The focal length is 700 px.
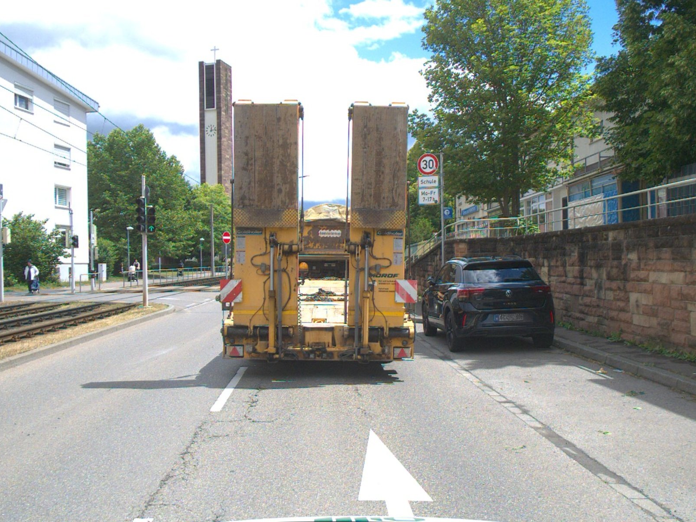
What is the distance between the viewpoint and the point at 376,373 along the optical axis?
974 centimetres

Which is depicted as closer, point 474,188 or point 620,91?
point 620,91

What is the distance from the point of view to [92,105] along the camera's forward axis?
2008 inches

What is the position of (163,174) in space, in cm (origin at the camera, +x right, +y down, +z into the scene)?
(-1670, -746, 6325)

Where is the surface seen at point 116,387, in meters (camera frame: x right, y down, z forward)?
(-2.82, 1.46, 8.50)

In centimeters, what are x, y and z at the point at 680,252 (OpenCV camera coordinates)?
(454, -12, 967)

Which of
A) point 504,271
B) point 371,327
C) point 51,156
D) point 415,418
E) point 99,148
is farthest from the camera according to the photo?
point 99,148

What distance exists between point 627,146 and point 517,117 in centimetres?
519

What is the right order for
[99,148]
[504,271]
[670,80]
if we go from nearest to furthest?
[504,271], [670,80], [99,148]

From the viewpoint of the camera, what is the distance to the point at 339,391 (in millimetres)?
8424

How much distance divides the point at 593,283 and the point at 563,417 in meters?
6.27

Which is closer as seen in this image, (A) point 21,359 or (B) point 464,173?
(A) point 21,359

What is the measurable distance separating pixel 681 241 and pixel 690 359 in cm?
154

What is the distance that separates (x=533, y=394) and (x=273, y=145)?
4266 millimetres

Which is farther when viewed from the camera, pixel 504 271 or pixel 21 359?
pixel 504 271

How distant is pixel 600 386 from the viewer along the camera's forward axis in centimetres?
848

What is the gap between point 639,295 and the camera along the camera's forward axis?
10.9 meters

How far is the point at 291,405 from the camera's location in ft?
25.6

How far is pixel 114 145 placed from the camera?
61.4m

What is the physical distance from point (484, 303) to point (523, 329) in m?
0.77

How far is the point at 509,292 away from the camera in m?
11.7

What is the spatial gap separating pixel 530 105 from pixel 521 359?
14.3 m

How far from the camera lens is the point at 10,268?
4000cm
